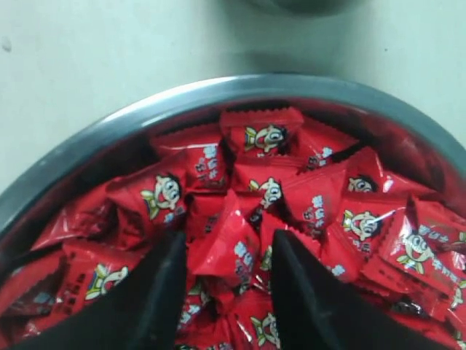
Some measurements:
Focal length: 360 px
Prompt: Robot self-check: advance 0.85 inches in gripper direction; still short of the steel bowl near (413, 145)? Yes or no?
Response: yes

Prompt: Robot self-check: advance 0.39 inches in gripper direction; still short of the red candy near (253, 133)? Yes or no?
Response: yes

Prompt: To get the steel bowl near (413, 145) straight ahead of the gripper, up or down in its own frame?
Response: up

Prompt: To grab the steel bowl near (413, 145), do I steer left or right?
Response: right

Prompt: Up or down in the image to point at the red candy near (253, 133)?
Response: up

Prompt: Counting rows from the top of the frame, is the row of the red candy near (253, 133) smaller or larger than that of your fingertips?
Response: smaller

